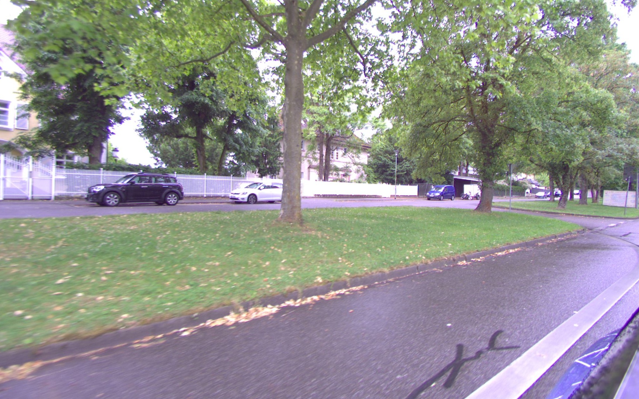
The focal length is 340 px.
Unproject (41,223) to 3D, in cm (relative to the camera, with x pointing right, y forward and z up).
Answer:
(-659, 789, -55)

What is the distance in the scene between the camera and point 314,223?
9.71m

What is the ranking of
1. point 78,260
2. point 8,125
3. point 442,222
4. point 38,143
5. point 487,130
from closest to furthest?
point 78,260, point 442,222, point 487,130, point 38,143, point 8,125

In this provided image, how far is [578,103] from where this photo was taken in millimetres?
16702

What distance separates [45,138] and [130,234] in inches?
737

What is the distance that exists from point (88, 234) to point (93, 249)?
1.54 metres

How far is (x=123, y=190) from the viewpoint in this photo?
15.3 meters

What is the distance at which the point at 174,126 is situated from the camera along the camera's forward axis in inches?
1004

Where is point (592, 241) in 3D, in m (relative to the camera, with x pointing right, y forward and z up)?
(9.32, 11.58, -1.36)

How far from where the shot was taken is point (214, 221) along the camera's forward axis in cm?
968

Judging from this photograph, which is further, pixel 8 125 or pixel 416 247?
pixel 8 125

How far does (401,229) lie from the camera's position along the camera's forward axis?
10670mm

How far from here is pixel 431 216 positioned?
14.6 meters

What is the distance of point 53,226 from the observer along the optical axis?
7.73 m

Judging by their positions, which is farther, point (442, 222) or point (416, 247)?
point (442, 222)

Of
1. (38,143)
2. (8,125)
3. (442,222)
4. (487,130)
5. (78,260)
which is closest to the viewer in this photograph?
(78,260)

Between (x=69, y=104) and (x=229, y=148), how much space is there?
419 inches

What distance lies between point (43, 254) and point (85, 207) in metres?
9.12

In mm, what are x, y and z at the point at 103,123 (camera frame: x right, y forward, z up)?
(-13444, 20678, 4519)

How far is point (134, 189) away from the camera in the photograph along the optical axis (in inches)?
616

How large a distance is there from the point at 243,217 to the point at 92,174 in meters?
13.8

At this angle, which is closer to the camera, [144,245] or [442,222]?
[144,245]

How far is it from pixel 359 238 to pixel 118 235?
18.3 ft
